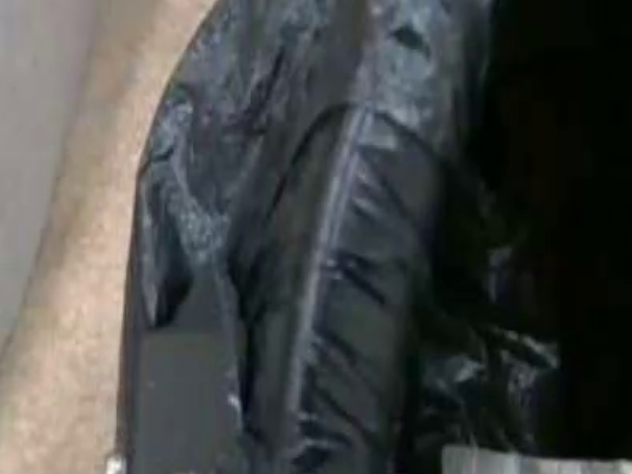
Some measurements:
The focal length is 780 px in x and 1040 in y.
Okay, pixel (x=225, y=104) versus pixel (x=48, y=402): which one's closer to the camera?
Pixel (x=225, y=104)
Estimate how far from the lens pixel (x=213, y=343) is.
Around 11.1 cm
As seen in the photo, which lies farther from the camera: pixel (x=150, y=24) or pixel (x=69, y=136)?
Pixel (x=150, y=24)
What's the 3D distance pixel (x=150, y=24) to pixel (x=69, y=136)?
Around 15.6 cm
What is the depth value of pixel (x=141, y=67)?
Around 74.6 cm
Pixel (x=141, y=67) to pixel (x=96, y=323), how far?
Around 25.7 cm
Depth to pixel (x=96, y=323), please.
Around 55.1 cm
